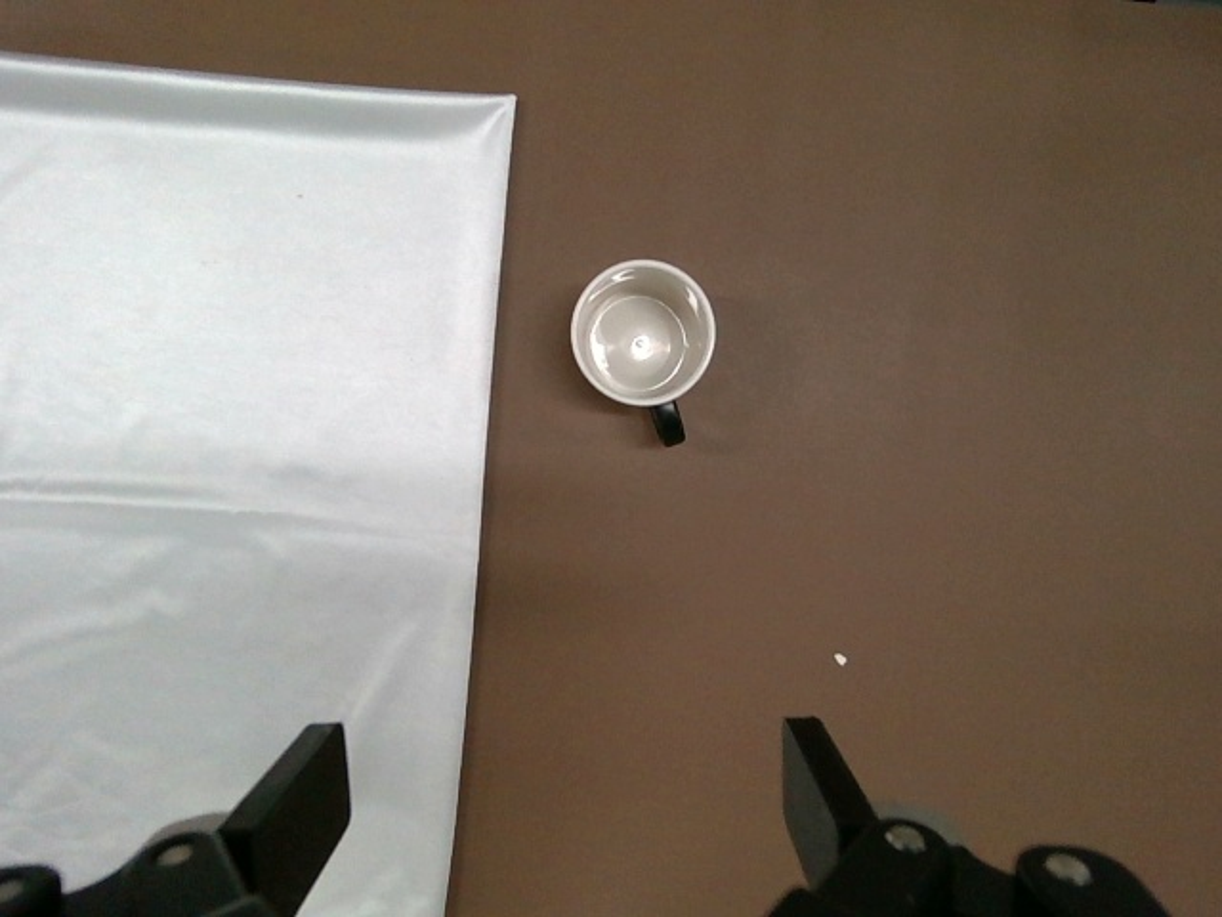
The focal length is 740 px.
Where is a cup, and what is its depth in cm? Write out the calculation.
Pixel: (642, 316)
Opposite edges: (608, 396), (698, 284)
Size in the image = √((698 - 608)² + (396 - 284)²) = 144 px
Real size ≈ 10.4 cm
Distance = focal length · real size / size in the image = 740 · 10.4 / 144 = 53.4 cm
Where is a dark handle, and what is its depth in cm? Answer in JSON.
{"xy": [669, 425], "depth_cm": 54.8}
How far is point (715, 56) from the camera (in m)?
0.549
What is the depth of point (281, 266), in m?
0.561
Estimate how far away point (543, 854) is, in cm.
59.4
